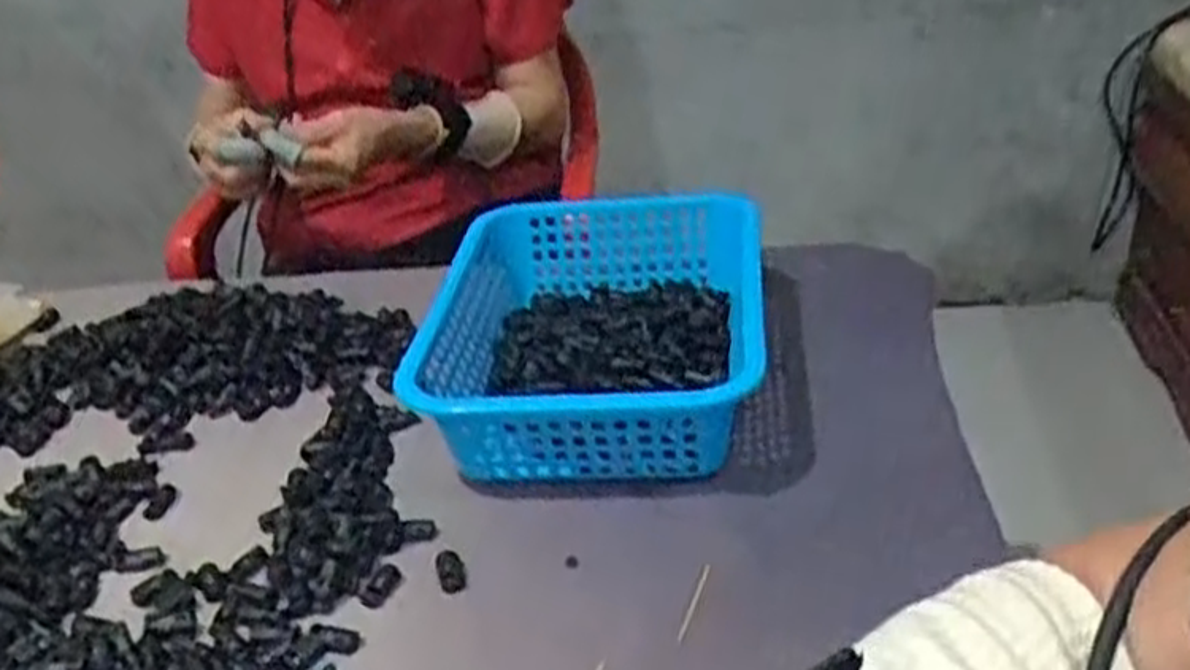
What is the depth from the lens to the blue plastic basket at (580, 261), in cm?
77.1
